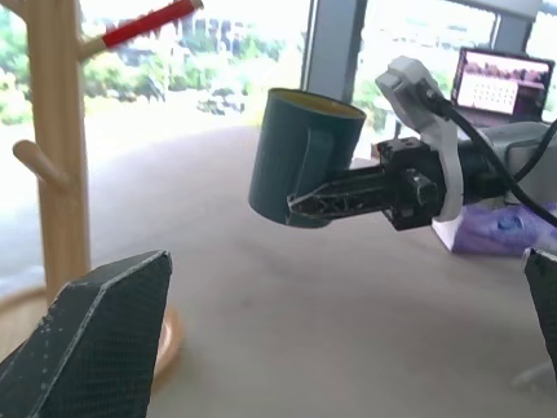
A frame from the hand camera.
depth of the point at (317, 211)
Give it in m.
0.371 meters
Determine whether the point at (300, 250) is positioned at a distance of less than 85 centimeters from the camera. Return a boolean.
true
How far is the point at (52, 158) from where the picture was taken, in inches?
9.1 inches
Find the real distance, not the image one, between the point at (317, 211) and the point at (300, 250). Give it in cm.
11.4 centimeters
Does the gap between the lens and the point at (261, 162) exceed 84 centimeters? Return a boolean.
false
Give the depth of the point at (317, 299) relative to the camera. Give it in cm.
38.9 centimeters
